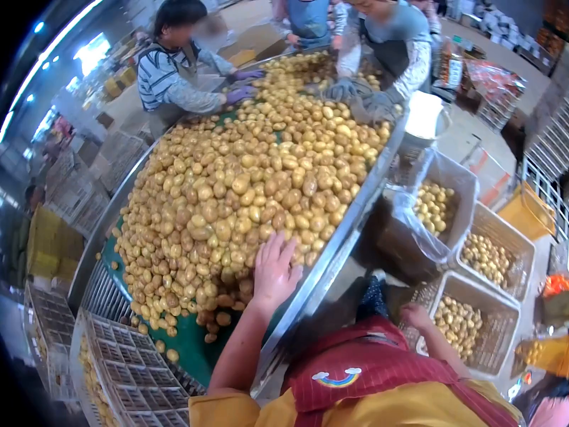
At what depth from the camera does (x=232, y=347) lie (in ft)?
1.18

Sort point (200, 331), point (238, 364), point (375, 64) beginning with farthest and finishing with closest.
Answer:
point (375, 64) → point (200, 331) → point (238, 364)

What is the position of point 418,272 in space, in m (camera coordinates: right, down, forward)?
(0.715, 0.321, 0.984)

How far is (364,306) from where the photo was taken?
35.32 inches

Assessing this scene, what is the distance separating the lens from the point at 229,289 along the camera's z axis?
582mm

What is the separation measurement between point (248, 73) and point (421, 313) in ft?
4.02

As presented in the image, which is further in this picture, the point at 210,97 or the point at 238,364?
the point at 210,97

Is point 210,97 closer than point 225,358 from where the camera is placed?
No

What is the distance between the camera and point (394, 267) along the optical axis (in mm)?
1121

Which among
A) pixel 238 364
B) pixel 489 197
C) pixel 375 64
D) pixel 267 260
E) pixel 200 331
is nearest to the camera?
pixel 238 364

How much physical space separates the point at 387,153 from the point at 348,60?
1.747 feet

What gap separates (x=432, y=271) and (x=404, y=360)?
900mm

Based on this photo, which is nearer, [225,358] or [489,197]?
[225,358]

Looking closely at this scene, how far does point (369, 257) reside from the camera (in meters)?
1.23

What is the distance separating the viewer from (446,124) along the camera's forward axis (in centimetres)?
85.8

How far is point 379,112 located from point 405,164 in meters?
1.02

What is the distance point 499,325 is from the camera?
54.7 cm

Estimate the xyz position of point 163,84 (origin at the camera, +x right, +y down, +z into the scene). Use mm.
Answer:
(-506, -510, 664)

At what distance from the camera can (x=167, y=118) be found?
0.88 m

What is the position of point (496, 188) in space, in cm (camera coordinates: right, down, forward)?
(95.9, -12.3, 63.6)

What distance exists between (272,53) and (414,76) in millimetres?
1546

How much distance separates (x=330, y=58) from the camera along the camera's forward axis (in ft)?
3.36

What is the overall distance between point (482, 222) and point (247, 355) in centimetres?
124.1
